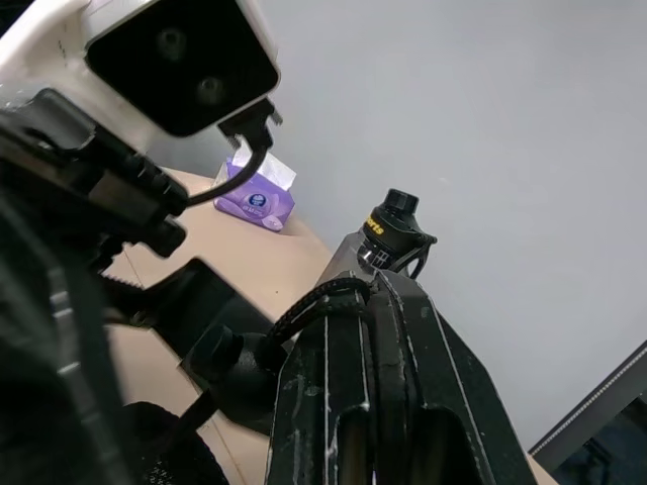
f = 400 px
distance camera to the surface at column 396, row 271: 43 cm
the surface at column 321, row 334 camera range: 7 cm
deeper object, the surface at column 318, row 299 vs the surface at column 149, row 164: The surface at column 149, row 164
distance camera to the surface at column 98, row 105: 11 cm
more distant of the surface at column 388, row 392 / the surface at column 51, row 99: The surface at column 51, row 99
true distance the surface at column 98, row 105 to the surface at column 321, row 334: 10 cm
